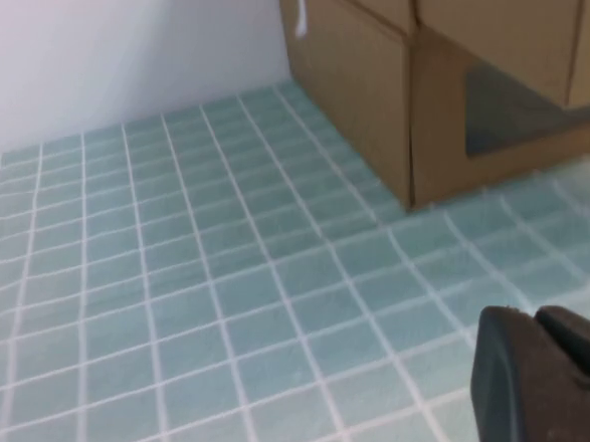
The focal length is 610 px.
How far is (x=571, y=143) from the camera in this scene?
0.520 meters

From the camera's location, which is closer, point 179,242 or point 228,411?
point 228,411

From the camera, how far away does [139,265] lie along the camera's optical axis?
1.621 feet

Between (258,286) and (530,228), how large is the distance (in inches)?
8.25

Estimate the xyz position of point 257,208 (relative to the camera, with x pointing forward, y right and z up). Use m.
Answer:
(0.541, -0.033, 0.011)

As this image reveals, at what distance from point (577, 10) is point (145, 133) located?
526mm

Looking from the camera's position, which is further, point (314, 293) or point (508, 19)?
point (314, 293)

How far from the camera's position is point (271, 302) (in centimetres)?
43.6

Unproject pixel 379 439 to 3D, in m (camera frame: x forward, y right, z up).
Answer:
(0.334, 0.046, -0.119)

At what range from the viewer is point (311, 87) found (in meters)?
0.688

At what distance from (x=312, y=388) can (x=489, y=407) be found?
10.76 inches

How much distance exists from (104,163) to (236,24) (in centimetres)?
22.3

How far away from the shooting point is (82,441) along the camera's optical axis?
357 millimetres

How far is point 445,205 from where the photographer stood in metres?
0.504

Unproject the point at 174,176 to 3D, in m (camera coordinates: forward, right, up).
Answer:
(0.610, -0.121, 0.045)

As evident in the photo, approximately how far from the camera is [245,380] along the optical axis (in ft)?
1.246

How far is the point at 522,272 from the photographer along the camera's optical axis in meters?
0.427

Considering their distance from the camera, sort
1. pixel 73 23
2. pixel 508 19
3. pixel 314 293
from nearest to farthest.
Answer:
pixel 508 19 < pixel 314 293 < pixel 73 23

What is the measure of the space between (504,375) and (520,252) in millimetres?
375

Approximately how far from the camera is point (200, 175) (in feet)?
1.982

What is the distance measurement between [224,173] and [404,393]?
31.5cm

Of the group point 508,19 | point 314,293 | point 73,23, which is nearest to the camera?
point 508,19

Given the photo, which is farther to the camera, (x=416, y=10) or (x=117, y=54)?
(x=117, y=54)
